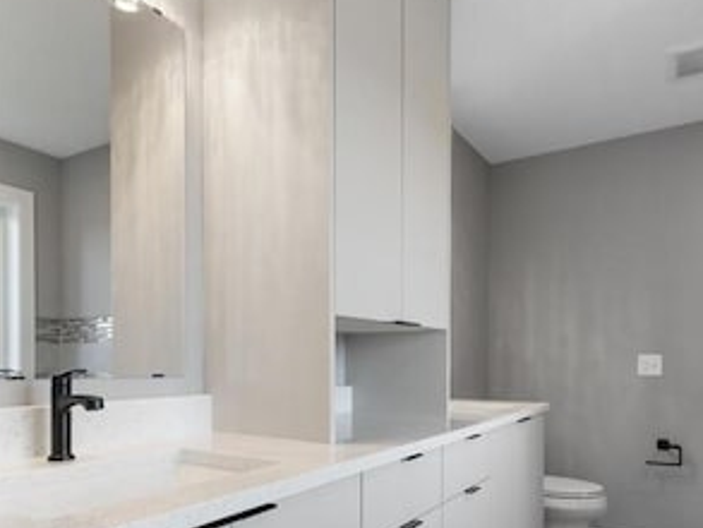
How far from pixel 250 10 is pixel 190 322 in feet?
2.64

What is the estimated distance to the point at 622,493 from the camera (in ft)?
9.46

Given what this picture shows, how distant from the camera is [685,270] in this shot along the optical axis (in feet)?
9.75

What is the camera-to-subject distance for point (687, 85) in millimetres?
2790

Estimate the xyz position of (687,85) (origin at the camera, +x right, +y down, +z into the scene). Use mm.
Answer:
(1522, -784, 2790)

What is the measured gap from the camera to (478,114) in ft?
10.3

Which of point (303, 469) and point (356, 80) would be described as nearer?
point (303, 469)

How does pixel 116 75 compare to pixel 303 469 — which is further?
pixel 116 75

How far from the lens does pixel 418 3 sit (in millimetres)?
1980

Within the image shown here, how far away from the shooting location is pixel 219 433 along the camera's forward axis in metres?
1.51

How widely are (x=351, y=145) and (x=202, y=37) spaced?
53cm

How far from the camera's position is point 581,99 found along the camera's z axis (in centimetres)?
295

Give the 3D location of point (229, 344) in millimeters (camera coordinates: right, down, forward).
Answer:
(-324, 217, 1541)

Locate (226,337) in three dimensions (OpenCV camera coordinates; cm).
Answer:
(-33, 20, 155)

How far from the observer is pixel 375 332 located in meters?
2.00

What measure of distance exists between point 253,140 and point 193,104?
0.70 ft

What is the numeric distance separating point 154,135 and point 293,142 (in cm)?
35

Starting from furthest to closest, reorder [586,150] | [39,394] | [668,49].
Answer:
[586,150], [668,49], [39,394]

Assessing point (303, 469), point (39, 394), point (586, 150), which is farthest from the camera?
point (586, 150)

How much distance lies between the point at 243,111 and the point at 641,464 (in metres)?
2.64

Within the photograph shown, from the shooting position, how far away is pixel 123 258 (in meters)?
1.45

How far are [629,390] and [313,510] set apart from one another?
8.46 ft

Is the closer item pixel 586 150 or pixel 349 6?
pixel 349 6
